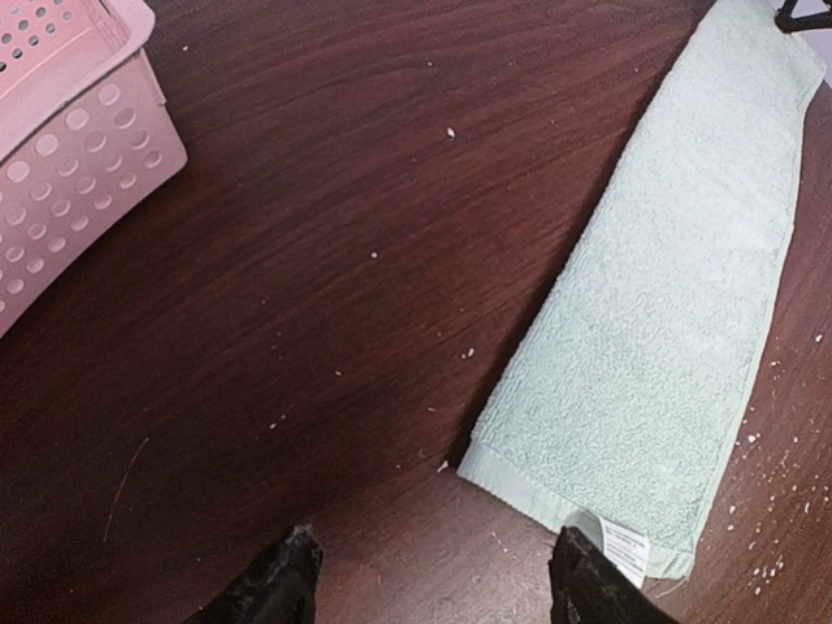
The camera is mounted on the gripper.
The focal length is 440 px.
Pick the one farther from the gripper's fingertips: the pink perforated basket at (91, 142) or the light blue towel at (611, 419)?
The pink perforated basket.

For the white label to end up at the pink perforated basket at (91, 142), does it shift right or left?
Left.

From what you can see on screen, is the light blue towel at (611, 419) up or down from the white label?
Up.

